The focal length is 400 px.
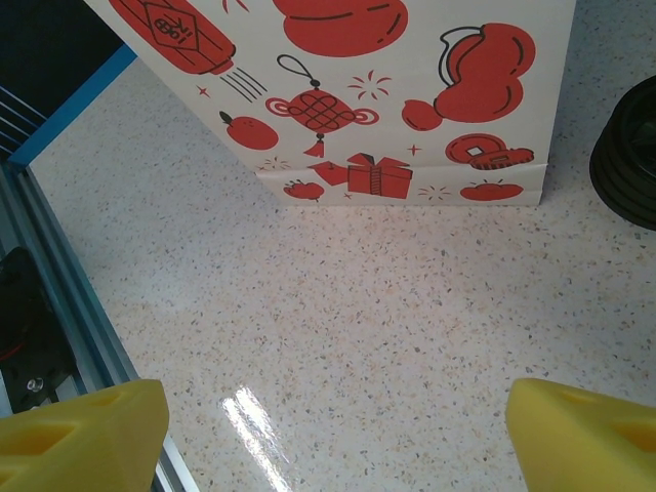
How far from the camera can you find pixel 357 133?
24.5 cm

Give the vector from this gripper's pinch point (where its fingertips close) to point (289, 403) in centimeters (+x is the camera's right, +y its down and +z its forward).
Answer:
(-3.1, 7.9, 20.4)

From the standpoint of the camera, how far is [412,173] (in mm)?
278

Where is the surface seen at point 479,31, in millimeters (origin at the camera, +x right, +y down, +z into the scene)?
(62, -90, 164)

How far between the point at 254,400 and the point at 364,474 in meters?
0.098

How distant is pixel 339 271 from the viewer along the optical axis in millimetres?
325

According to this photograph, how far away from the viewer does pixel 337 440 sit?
0.905ft

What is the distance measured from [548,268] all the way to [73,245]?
47.8 cm

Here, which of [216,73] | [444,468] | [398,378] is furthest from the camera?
[398,378]

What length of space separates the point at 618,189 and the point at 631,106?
0.160 ft

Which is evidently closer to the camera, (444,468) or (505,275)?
(444,468)

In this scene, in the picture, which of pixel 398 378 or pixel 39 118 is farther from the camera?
pixel 39 118

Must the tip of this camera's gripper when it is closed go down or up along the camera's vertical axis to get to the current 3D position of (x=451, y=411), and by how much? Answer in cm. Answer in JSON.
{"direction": "down", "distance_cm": 7.0}

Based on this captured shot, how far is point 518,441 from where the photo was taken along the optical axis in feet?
0.293

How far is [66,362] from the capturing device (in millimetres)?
383

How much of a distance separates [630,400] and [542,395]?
0.679ft

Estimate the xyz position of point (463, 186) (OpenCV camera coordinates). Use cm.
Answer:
(9.4, -4.5, 28.0)

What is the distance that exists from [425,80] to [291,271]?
194mm

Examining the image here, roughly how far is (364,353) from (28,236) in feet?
1.480

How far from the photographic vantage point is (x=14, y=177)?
0.563m

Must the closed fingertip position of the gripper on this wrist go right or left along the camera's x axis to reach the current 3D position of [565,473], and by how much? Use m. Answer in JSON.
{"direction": "right", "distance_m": 0.041}

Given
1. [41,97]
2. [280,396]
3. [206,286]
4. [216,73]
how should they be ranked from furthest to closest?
[41,97]
[206,286]
[280,396]
[216,73]

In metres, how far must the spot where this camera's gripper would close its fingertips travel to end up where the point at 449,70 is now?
0.160

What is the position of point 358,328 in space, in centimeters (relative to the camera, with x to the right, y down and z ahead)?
(2.2, 5.9, 30.1)

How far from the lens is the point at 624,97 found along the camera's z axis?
238 mm

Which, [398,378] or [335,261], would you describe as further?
[335,261]

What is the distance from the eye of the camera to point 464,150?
241 millimetres
